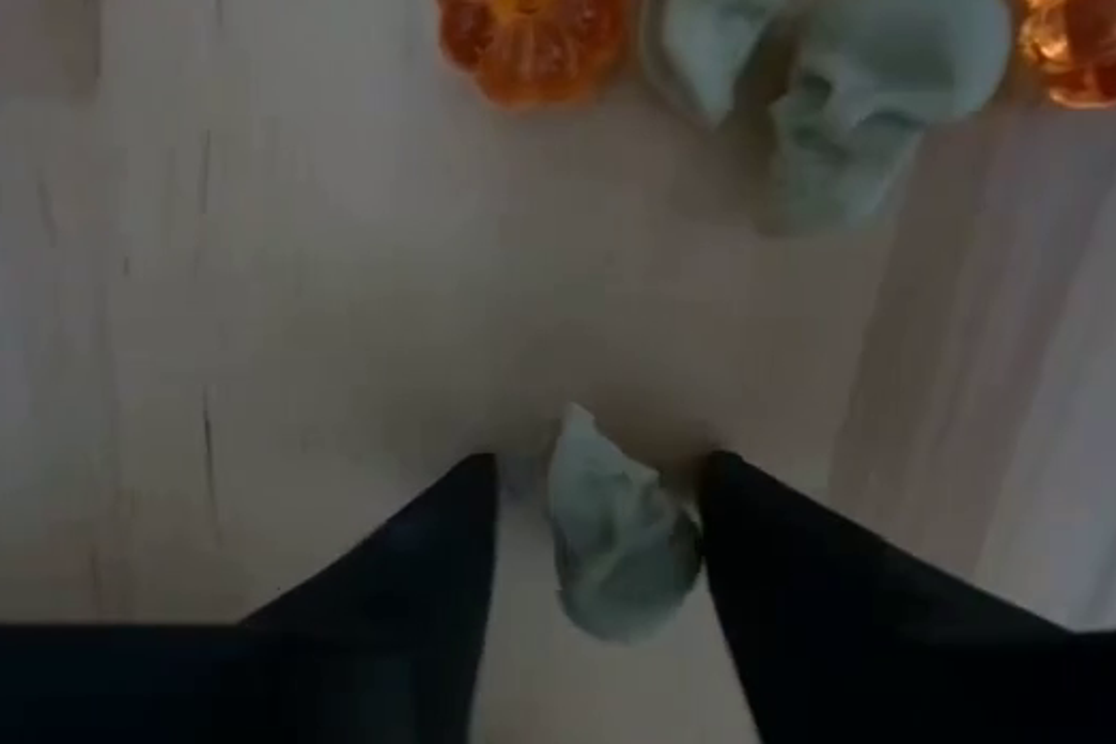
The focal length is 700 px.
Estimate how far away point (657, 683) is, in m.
0.120
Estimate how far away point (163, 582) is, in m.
0.113
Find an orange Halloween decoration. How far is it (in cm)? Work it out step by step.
Location: (531, 26)
Endpoints: (441, 41), (623, 41)
Span in pixels = 623 − 441 = 182 px
Real span ≈ 2.2 cm
Distance = focal length × real span ÷ span in pixels = 700 × 2.2 ÷ 182 = 8.5 cm
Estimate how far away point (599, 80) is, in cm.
9.0
